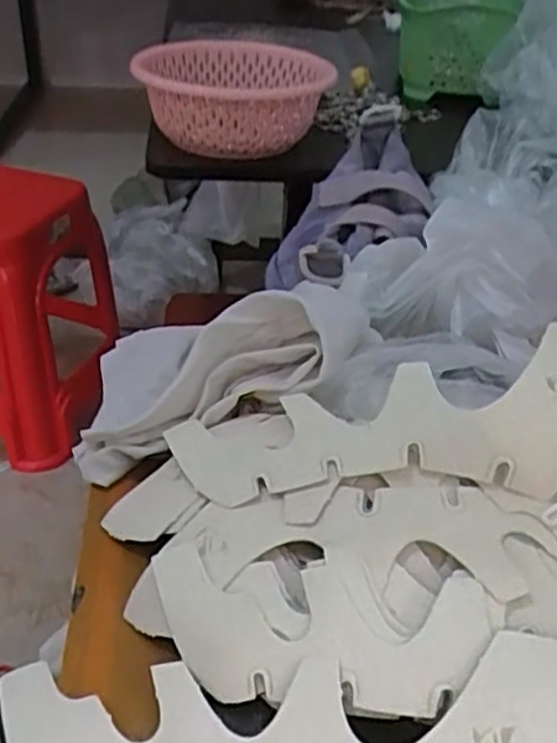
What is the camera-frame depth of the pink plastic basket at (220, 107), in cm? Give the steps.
Edges: (130, 73), (337, 73)
True size across the view: about 24.5 cm
Size in the image = 337 - 130 = 207 px
Focal length: about 730 px
Distance = focal length * true size / size in the image = 730 * 24.5 / 207 = 86.4 cm
